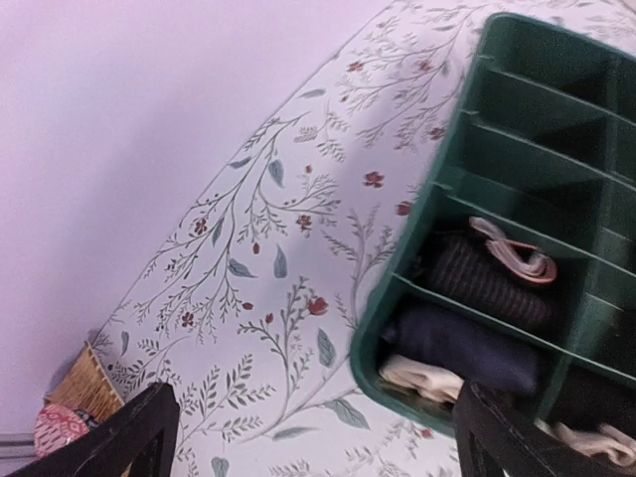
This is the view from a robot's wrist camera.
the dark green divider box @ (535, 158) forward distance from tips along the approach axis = 5.5 inches
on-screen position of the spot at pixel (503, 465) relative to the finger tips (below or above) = Below
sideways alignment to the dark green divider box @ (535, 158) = Right by 6.0 inches
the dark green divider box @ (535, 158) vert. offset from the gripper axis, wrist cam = Up by 1.9 inches
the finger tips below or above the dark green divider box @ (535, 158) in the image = Below
